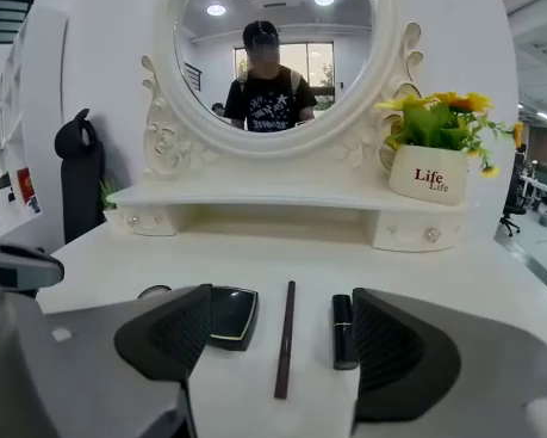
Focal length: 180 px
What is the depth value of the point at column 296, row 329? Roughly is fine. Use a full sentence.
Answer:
The distance between the lens and the point at column 296, row 329 is 17cm.
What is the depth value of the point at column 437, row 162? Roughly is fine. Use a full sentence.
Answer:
The distance between the lens and the point at column 437, row 162 is 18cm.
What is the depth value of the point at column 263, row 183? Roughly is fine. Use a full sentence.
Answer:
The distance between the lens and the point at column 263, row 183 is 36cm.
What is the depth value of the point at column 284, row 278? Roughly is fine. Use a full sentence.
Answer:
The distance between the lens and the point at column 284, row 278 is 24cm.
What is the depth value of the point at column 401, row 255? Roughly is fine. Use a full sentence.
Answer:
The distance between the lens and the point at column 401, row 255 is 25cm.
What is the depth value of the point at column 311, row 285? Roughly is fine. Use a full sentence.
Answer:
The distance between the lens and the point at column 311, row 285 is 22cm.
